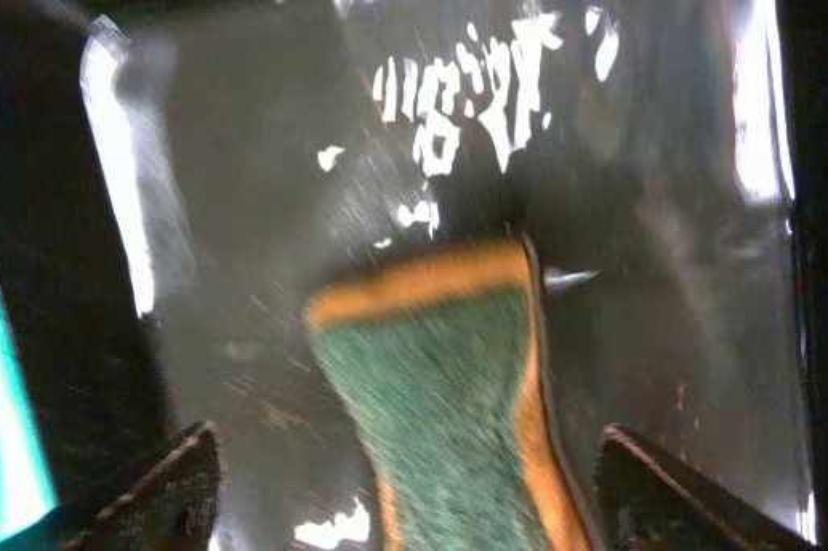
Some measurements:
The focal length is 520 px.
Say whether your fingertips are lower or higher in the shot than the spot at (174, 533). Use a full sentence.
The fingertips are higher in the shot.

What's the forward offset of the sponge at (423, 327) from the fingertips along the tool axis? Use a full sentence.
The fingertips would come level with the sponge at (423, 327) after a forward move of 3.4 centimetres.

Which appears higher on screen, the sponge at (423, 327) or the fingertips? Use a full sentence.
The sponge at (423, 327) is higher in the image.

